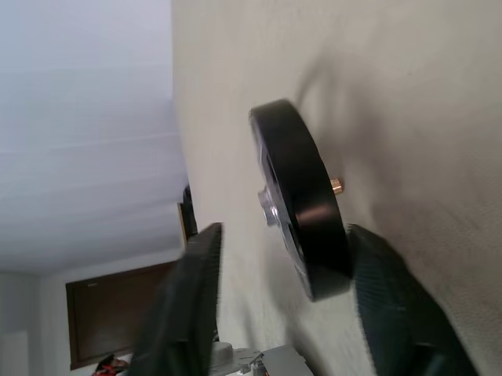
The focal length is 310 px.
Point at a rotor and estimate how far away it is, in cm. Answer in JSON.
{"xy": [302, 207], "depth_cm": 8.2}
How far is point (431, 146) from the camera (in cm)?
7.9
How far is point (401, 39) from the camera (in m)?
0.084
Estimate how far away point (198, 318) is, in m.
0.065
